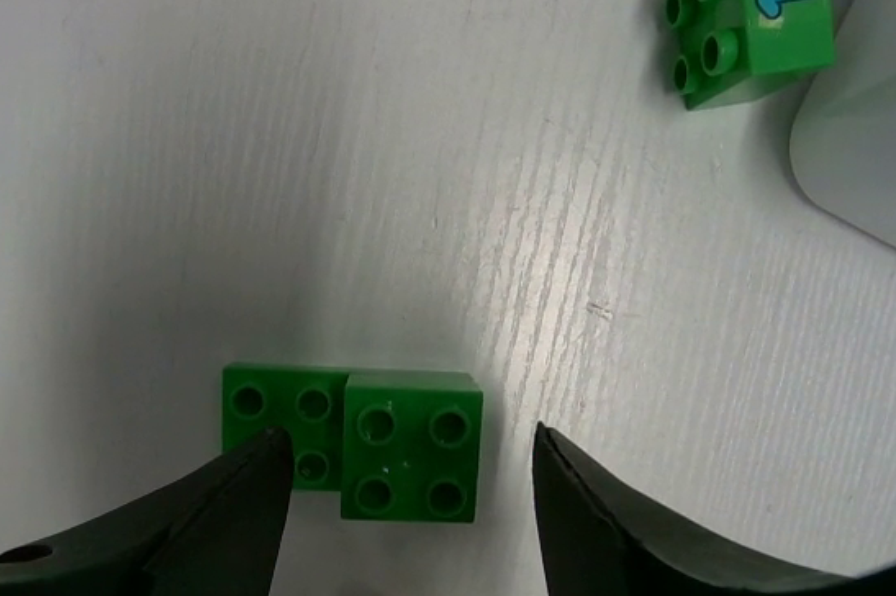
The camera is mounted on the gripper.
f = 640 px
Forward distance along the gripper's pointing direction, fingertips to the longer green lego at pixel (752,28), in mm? Roughly 61 millimeters.
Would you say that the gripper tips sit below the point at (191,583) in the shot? No.
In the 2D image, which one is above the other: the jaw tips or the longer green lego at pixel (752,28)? The longer green lego at pixel (752,28) appears above the jaw tips in the 2D image.
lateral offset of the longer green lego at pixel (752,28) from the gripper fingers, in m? That's 0.073 meters to the right.
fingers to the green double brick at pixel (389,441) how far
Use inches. About 0.3 inches.
